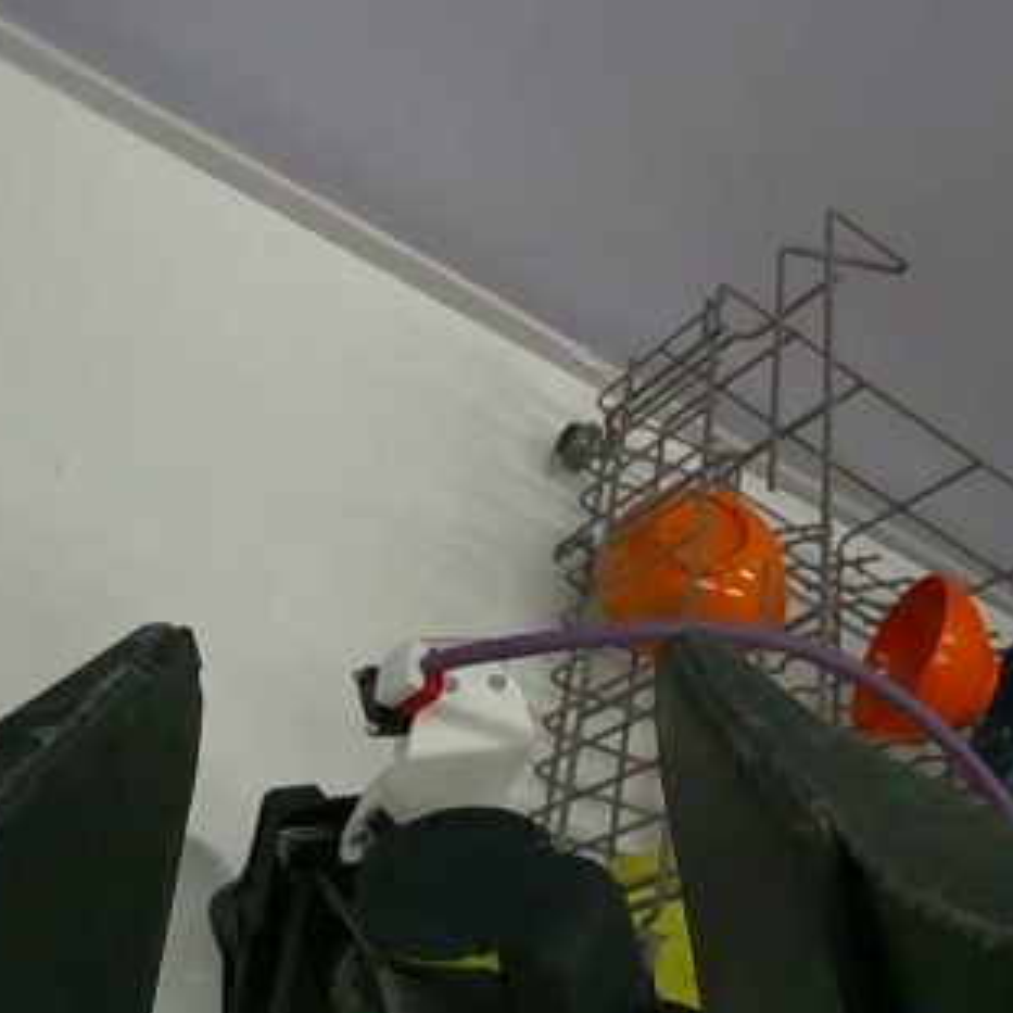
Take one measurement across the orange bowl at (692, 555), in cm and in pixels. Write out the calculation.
True size ≈ 10.3 cm
Edge pixels: (600, 556), (783, 556)
Apparent size = 783 − 600 = 183 px
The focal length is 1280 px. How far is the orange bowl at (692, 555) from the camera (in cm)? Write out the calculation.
Distance = focal length × true size ÷ apparent size = 1280 × 10.3 ÷ 183 = 72.0 cm
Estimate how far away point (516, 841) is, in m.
0.35
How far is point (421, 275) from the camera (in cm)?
84.3
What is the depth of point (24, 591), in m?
0.59
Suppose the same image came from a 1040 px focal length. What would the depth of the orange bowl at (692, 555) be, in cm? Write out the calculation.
Distance = focal length × true size ÷ apparent size = 1040 × 10.3 ÷ 183 = 58.5 cm
